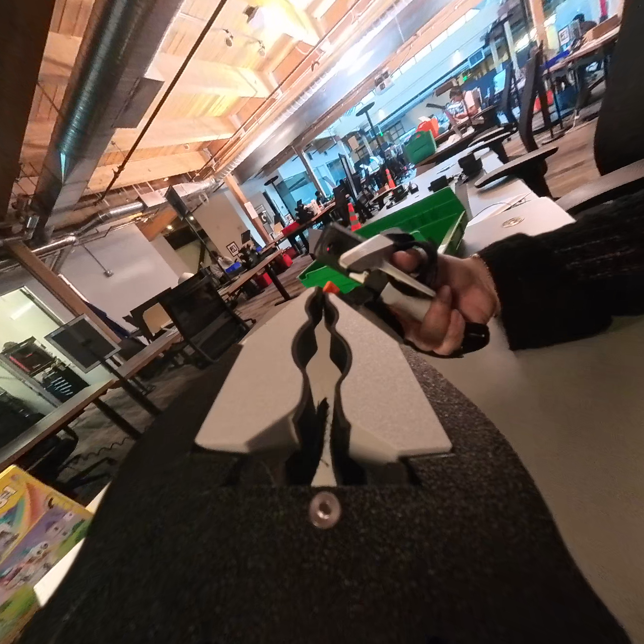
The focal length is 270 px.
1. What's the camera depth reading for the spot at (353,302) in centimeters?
21.3 cm.
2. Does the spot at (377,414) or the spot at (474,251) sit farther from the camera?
The spot at (474,251).
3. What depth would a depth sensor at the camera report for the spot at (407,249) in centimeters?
20.7 cm.
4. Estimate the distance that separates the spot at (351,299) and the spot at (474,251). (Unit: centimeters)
37.7 cm.
